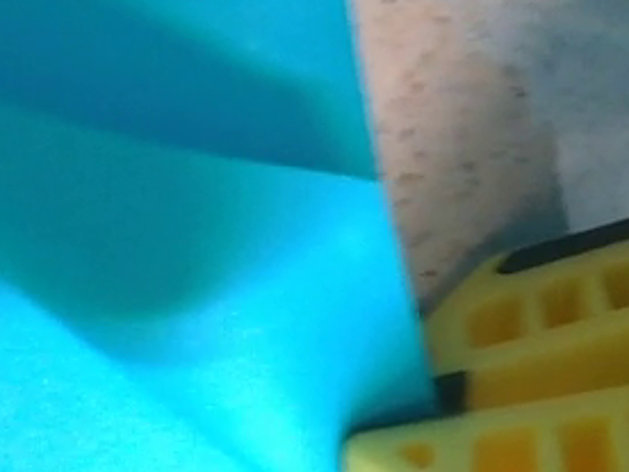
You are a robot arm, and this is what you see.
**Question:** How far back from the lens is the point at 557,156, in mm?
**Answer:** 172 mm

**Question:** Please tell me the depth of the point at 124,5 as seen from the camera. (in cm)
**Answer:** 10.5 cm

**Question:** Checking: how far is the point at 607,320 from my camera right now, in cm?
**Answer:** 14.1 cm

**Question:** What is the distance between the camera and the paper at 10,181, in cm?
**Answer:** 10.5 cm

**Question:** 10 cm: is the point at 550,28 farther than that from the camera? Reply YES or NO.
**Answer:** YES

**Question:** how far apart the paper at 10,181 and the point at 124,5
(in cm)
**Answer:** 2.5 cm

